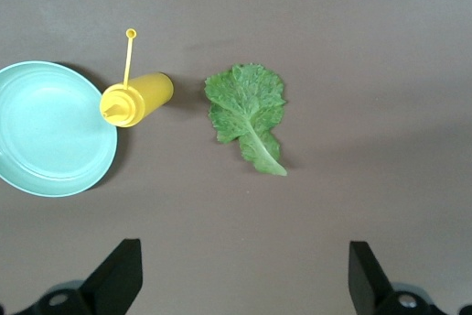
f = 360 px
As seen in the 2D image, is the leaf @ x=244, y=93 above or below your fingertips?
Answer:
Above.
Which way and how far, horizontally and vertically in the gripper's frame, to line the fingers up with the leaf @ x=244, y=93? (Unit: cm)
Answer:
left by 2.5, up by 5.8
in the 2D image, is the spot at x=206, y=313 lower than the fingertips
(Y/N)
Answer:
Y.
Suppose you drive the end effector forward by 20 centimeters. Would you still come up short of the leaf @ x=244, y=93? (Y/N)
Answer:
Y.
